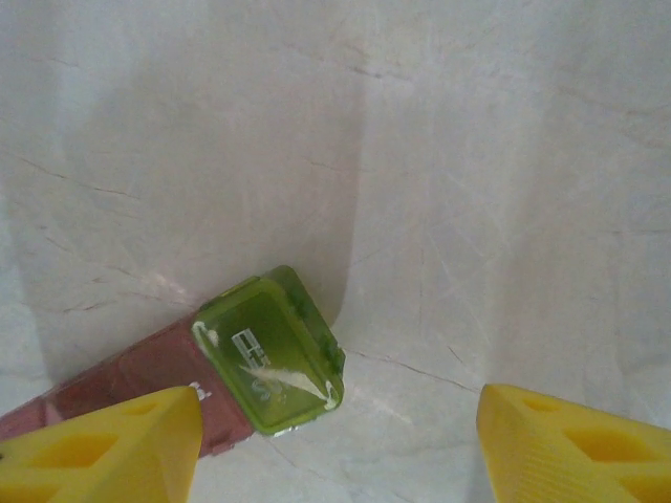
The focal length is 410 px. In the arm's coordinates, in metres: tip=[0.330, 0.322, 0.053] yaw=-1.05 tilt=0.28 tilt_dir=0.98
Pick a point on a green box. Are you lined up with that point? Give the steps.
Green box: pixel (268, 350)
Where the gripper would land: (346, 363)
Offset right in the image ≈ -0.020 m
Offset up in the image ≈ 0.006 m
Image right, in the arm's axes = (cos(yaw), sin(yaw)) = (cos(-1.05), sin(-1.05)) = (0.498, -0.867)
Image up, in the arm's axes = (-sin(yaw), cos(yaw)) = (0.867, 0.498)
Move = offset right × image right + offset up × image up = -0.020 × (0.498, -0.867) + 0.006 × (0.867, 0.498) = (-0.005, 0.020) m
New position = tip + move = (0.330, 0.322) + (-0.005, 0.020) = (0.325, 0.342) m
Length of the move = √((-0.005)² + 0.020²) = 0.021 m
Lined up (within 0.02 m)? 0.021 ≥ 0.02, so no
